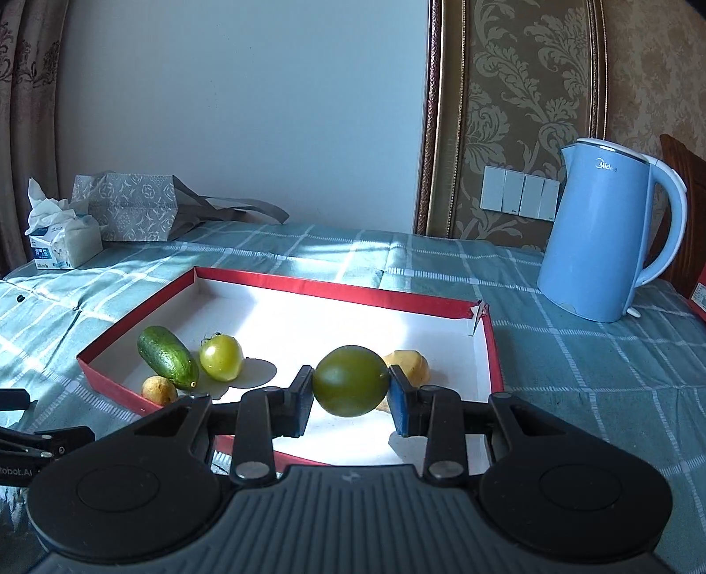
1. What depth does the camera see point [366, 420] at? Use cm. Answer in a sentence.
Seen from the camera, point [366, 420] lies at a depth of 21.9cm.
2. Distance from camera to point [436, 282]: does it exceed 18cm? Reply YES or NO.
YES
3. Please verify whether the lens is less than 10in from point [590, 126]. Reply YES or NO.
NO
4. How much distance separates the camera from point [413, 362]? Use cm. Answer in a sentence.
In this image, the depth of point [413, 362] is roughly 23.1cm.
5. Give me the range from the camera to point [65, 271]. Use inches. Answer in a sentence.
Point [65, 271] has a depth from the camera of 16.0in.
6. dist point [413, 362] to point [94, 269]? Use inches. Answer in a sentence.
The vector from point [413, 362] to point [94, 269] has a length of 20.0in.
